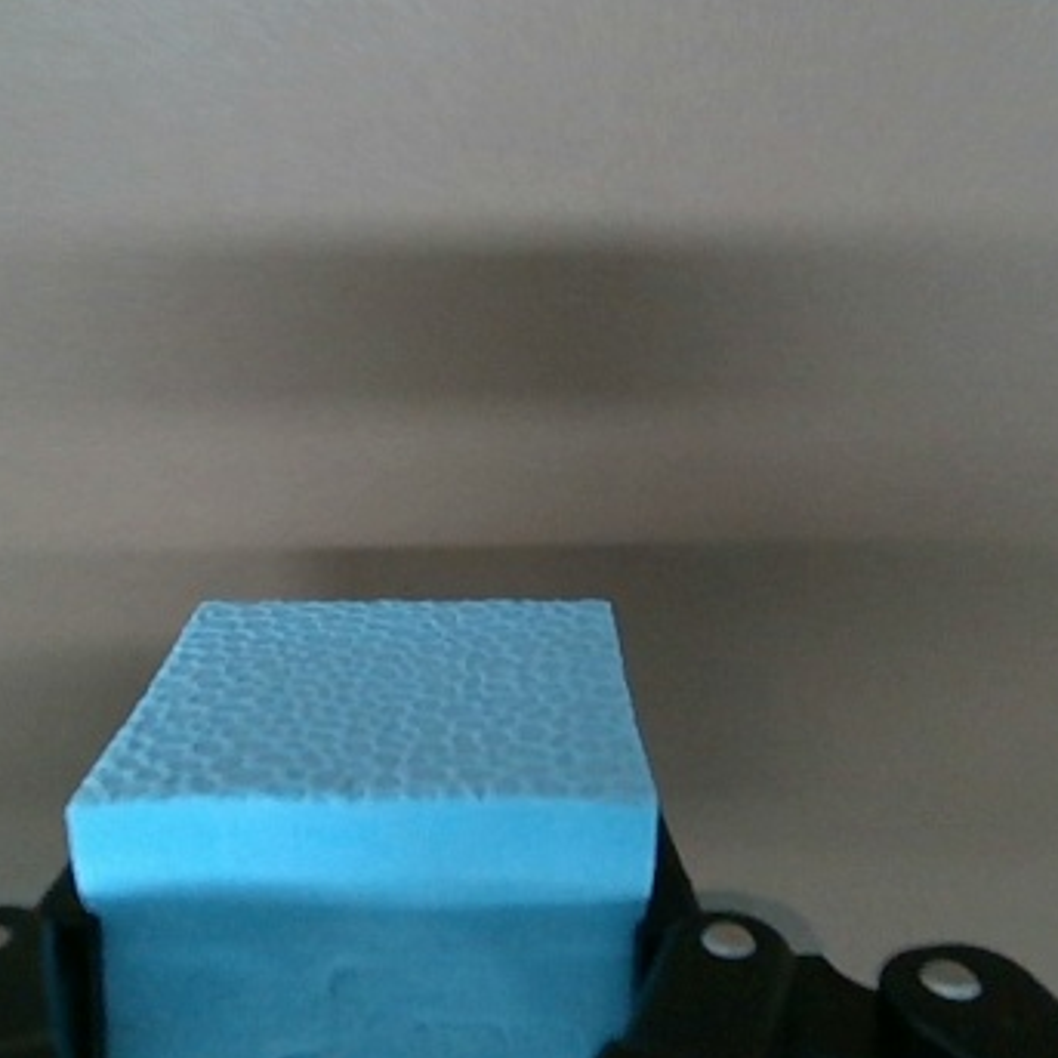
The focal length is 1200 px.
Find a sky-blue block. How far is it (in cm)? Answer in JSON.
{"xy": [365, 825], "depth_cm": 11.5}
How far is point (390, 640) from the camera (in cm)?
14.9
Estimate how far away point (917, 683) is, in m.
0.229
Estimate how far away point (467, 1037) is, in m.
0.119
